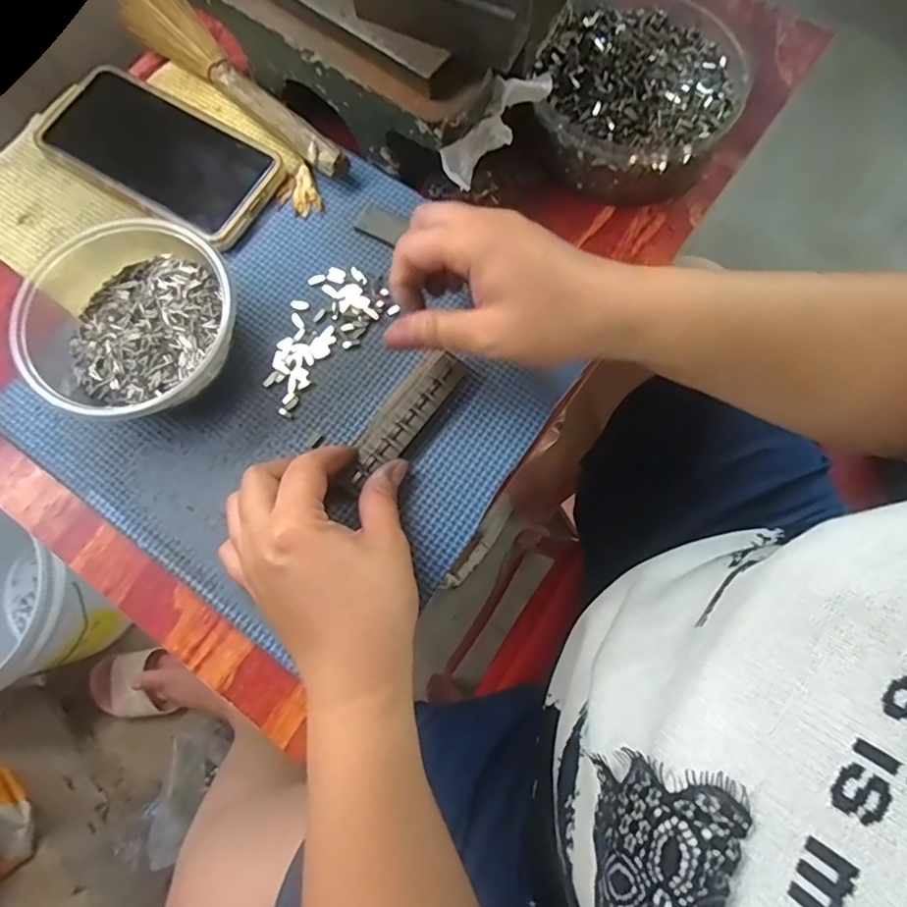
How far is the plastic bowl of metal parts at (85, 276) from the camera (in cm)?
31.2
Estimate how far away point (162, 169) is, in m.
0.351
